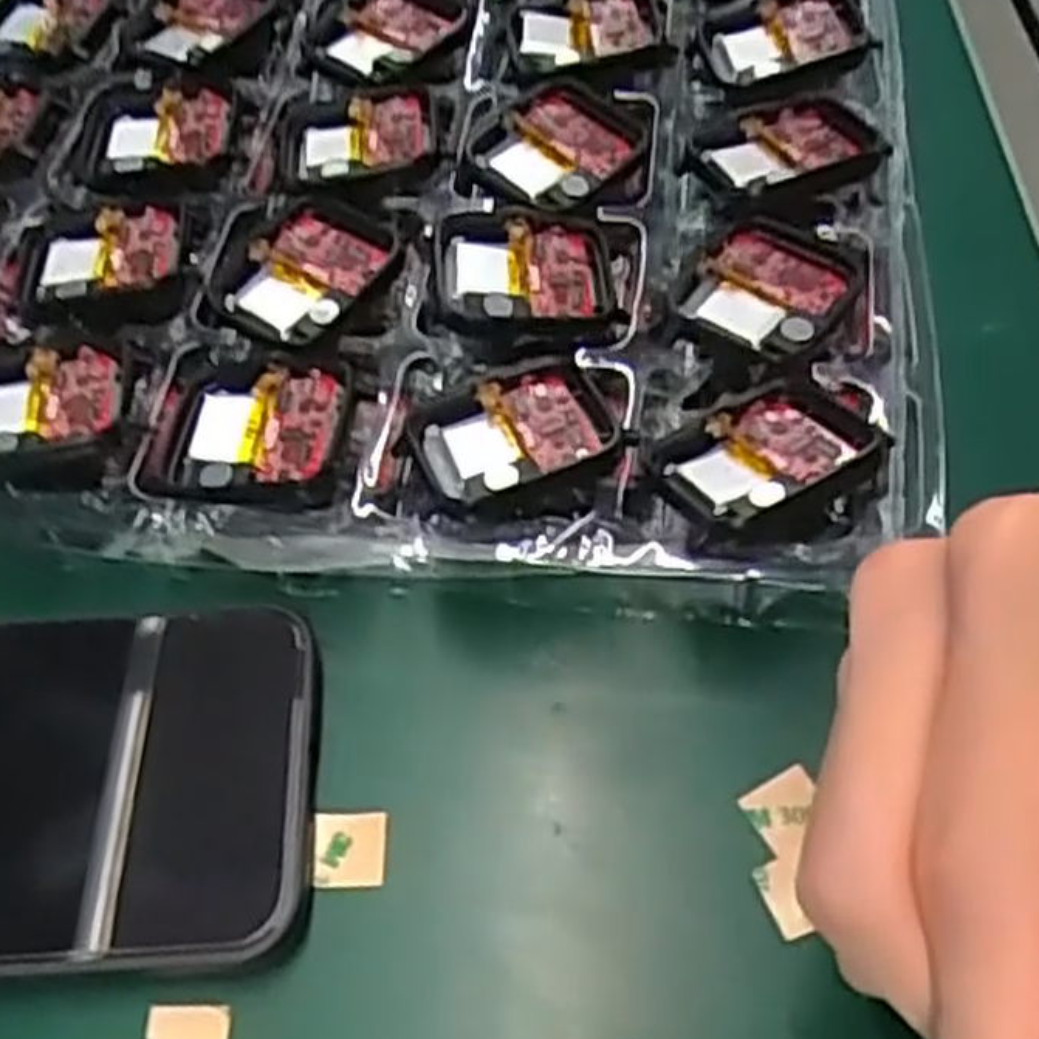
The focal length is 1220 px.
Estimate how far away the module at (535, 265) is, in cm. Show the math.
Edges: (436, 271), (609, 271)
True size ≈ 4.2 cm
Size in the image = 609 − 436 = 173 px
Distance from the camera = focal length × true size / size in the image = 1220 × 4.2 / 173 = 29.6 cm
